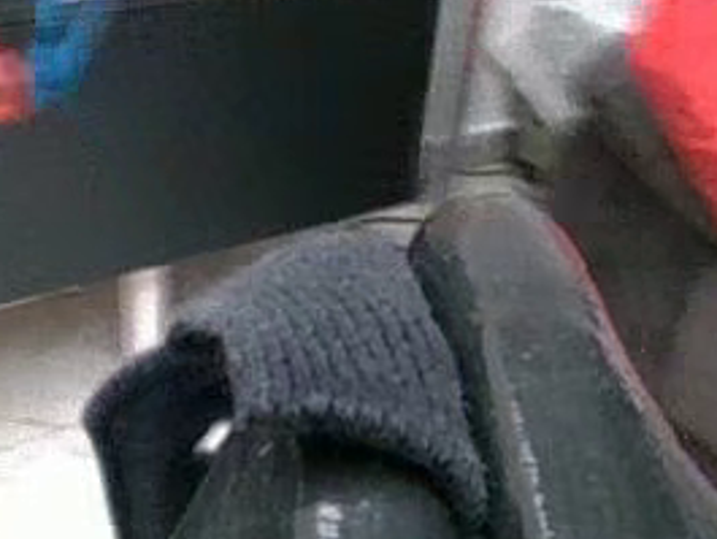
Q1. What depth would a depth sensor at the camera report for pixel (261, 331)?
A1. roughly 2.8 inches

Q2. how far away is pixel (480, 31) from the camera in this shot
A2. roughly 39.3 inches

Q3. Would you say pixel (307, 394) is behind pixel (658, 144), depth-wise, from the camera's view? Write 1 for yes and 0 for no.
A3. 0

Q4. What's farther from the viewpoint: pixel (458, 377) or pixel (1, 507)?
A4. pixel (1, 507)

Q5. Can you estimate how far pixel (458, 377) is from pixel (261, 331)?
A5. roughly 0.5 inches

Q6. What's the as-the-crow-flies distance from pixel (480, 31) to pixel (658, 144)?
A6. roughly 7.8 inches

Q7. Please compute the straight-line distance between pixel (1, 507) and pixel (282, 404).
A7. roughly 49.2 inches

